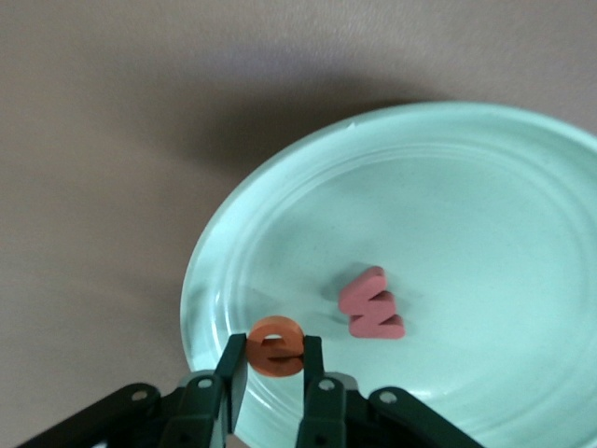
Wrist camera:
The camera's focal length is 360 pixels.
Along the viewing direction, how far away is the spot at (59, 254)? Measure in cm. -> From the viewpoint of this photo, the spot at (59, 254) is 17.7 centimetres away.
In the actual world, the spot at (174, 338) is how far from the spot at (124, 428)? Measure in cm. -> The real-world distance between the spot at (174, 338) and the spot at (124, 428) is approximately 9.6 centimetres.
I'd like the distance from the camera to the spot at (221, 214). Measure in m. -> The range from the camera to the spot at (221, 214) is 0.129 metres.
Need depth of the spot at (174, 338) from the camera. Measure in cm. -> The spot at (174, 338) lies at roughly 19.2 centimetres from the camera.
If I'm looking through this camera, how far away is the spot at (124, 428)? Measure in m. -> Looking through the camera, the spot at (124, 428) is about 0.098 metres away.
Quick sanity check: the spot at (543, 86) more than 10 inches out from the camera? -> no
